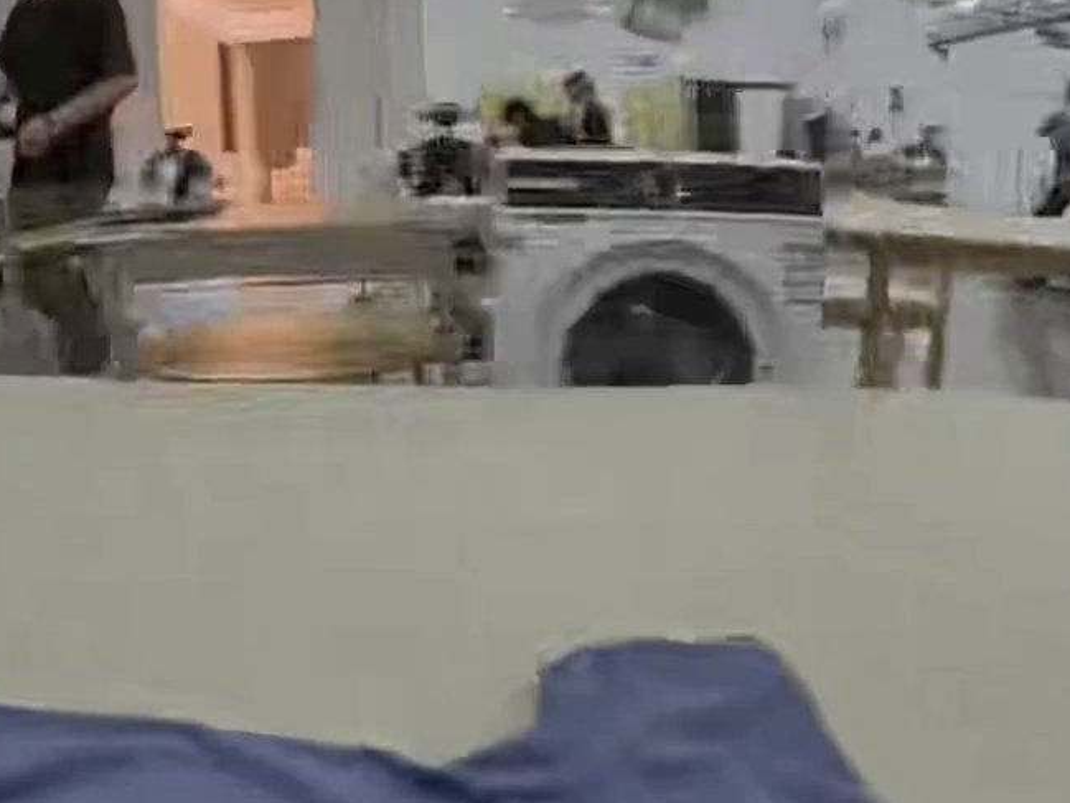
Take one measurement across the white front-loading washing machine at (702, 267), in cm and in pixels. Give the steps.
True span ~ 58.5 cm
Opposite edges: (492, 267), (823, 267)
Span in pixels = 823 - 492 = 331 px
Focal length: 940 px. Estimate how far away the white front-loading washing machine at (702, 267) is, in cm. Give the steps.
Distance from the camera = focal length * true span / span in pixels = 940 * 58.5 / 331 = 166.1 cm
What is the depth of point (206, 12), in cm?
640.6
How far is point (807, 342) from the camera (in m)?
1.576
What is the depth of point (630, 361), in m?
1.662
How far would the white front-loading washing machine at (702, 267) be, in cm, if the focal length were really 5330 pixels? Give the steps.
Distance from the camera = focal length * true span / span in pixels = 5330 * 58.5 / 331 = 942.0 cm
